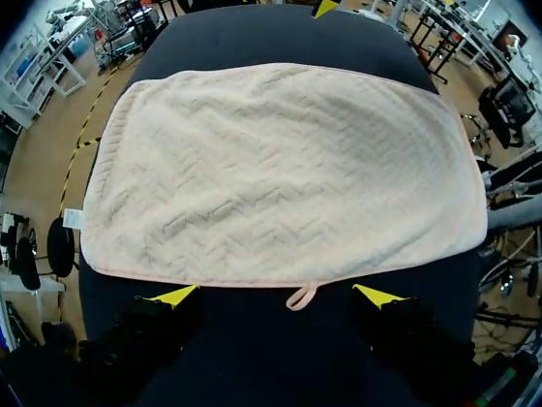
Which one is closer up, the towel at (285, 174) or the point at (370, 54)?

The towel at (285, 174).

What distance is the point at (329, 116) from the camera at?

Roughly 25 centimeters.

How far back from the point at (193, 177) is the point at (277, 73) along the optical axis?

Roughly 4 centimeters.

